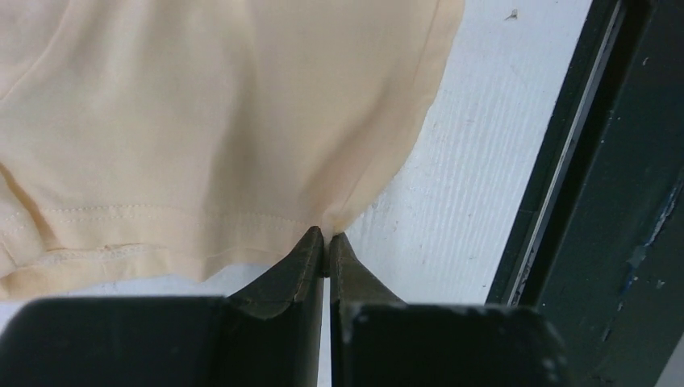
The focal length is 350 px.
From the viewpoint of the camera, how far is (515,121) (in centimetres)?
16.7

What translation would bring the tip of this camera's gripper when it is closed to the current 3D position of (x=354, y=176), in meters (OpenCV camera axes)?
(0.012, -0.026, 0.007)

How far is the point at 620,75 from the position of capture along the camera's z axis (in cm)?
17.4

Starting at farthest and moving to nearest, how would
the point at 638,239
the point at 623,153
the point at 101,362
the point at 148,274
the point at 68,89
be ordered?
1. the point at 638,239
2. the point at 623,153
3. the point at 148,274
4. the point at 68,89
5. the point at 101,362

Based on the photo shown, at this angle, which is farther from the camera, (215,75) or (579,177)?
(579,177)

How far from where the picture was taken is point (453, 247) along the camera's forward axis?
7.22 inches

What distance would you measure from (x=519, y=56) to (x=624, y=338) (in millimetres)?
208

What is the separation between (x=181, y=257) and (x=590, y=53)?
0.216 m

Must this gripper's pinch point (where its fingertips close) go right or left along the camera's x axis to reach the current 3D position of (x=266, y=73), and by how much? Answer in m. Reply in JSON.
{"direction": "left", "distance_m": 0.024}

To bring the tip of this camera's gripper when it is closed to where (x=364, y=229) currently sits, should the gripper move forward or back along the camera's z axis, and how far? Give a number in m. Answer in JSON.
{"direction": "forward", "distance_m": 0.020}

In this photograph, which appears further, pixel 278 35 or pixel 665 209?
pixel 665 209

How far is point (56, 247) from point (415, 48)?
168 millimetres

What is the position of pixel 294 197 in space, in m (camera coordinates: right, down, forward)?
(-0.020, 0.000, 0.155)

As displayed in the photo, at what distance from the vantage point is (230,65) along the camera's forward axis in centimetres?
13.2

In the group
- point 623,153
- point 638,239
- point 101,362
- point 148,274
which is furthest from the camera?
point 638,239

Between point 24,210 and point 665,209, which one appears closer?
point 24,210

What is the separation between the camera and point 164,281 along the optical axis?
0.160m

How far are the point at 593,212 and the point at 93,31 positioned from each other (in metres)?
0.251

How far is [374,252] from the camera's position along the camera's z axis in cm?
17.5

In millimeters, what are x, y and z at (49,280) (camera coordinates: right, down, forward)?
(-122, 34, 145)

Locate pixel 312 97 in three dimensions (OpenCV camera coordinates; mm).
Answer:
(-11, -41, 142)

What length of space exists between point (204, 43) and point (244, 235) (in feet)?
0.261

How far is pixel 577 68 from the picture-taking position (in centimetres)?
16.9

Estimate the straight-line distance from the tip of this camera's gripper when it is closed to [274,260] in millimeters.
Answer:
32

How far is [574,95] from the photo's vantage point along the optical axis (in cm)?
17.4

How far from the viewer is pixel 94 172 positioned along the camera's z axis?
5.37 inches

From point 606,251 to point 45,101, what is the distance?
28.7cm
